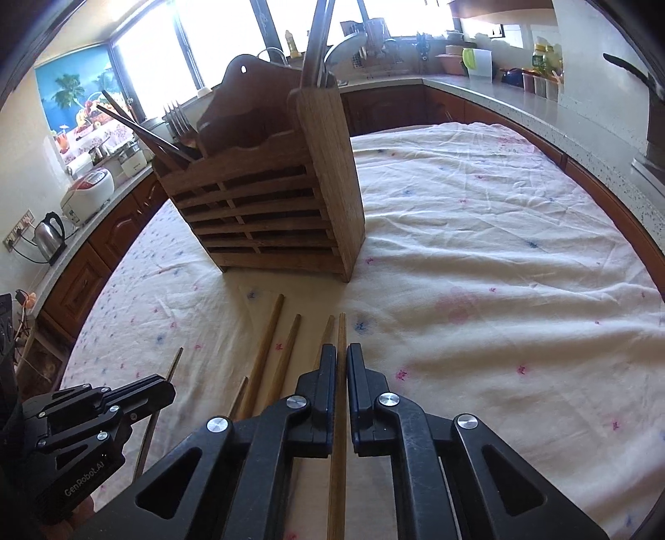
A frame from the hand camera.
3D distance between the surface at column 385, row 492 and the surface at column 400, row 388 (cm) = 6.1
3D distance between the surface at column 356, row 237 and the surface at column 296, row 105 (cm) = 11.7
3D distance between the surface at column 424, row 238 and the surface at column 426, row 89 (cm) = 105.9
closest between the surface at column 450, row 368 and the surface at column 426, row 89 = surface at column 450, row 368
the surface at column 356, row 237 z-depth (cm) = 20.2
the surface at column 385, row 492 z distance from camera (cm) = 9.6
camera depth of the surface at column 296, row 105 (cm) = 10.3
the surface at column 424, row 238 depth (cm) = 20.7
